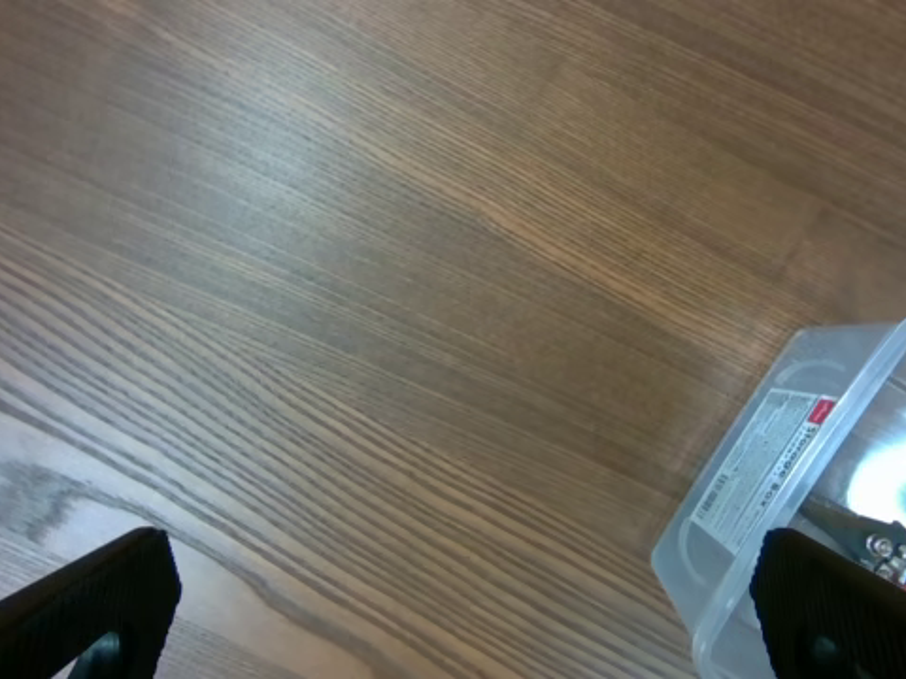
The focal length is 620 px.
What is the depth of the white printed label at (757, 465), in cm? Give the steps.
Real size ≈ 8.0 cm
Edges: (711, 537), (804, 393)
Size in the image = √((804 - 711)² + (537 - 393)²) = 171 px
Depth = focal length × real size / size in the image = 620 × 8.0 / 171 = 29.0 cm
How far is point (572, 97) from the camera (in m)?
0.332
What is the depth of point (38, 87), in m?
0.325
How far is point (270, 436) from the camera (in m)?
0.337
